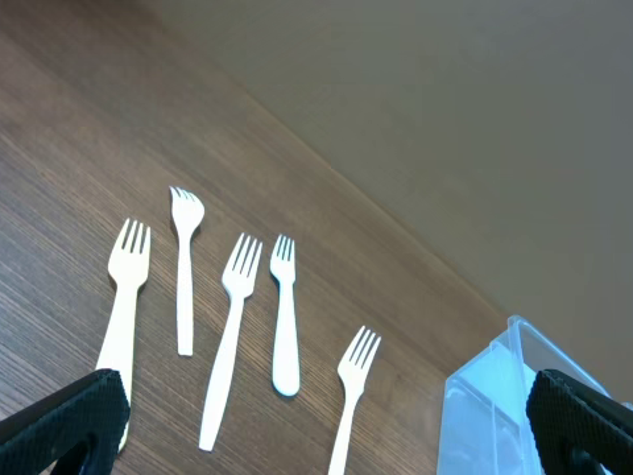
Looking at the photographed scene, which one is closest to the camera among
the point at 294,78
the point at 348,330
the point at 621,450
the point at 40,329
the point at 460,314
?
the point at 621,450

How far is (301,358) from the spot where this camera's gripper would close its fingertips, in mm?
250

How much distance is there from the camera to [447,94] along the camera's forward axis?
1.770 feet

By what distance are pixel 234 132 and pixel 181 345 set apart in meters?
0.32

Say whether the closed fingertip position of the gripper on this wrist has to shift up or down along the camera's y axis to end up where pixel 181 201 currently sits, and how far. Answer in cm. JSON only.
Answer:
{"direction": "up", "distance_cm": 6.4}

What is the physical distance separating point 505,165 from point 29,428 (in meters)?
0.58

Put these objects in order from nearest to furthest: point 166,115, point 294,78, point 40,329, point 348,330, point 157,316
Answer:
point 40,329 < point 157,316 < point 348,330 < point 166,115 < point 294,78

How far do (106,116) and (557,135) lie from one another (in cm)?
50.4

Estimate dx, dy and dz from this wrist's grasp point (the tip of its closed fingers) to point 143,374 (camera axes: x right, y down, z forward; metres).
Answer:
(-0.104, 0.046, 0.159)

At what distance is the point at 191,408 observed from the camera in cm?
25.8

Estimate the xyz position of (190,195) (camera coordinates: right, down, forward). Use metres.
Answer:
(-0.110, -0.036, 0.380)

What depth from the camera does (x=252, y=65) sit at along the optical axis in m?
0.61

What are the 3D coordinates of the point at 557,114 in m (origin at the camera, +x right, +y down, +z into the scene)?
(0.292, -0.149, 0.505)

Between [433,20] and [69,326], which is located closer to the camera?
[69,326]

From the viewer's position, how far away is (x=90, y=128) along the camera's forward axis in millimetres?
375

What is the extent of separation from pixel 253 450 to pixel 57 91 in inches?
13.55

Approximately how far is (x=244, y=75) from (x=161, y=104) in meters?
0.19

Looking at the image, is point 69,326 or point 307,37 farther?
point 307,37

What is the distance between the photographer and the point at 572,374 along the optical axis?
398mm

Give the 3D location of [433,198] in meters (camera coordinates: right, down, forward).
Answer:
(0.166, -0.055, 0.604)

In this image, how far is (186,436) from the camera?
0.803 ft

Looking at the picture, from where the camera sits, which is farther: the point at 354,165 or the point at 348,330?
the point at 354,165

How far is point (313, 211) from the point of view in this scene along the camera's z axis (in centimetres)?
50.8

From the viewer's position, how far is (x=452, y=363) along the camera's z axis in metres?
0.46

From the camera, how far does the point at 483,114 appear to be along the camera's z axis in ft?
1.75

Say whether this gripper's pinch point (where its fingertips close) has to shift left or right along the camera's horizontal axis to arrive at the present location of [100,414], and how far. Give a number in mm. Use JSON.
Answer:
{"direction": "left", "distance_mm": 46}

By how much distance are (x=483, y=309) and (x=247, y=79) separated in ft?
1.56
